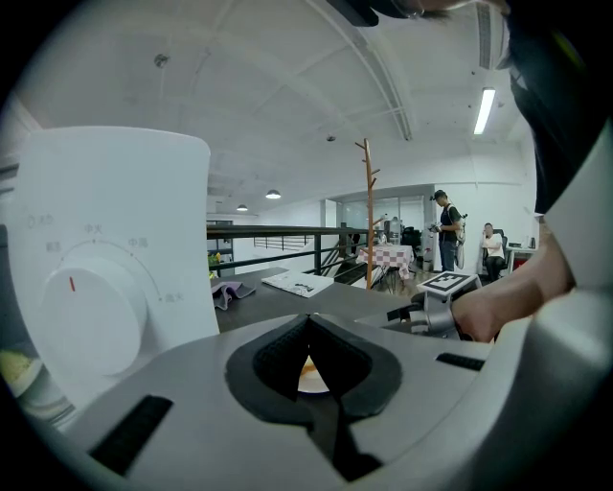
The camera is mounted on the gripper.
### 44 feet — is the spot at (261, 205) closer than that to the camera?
Yep

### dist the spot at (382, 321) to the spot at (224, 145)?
15.2 feet

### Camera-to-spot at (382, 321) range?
0.5 feet

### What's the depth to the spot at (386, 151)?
10.5 feet

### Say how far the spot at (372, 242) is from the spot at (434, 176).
11.2 feet

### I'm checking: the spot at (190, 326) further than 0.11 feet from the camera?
Yep

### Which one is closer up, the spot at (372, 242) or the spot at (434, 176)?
The spot at (372, 242)

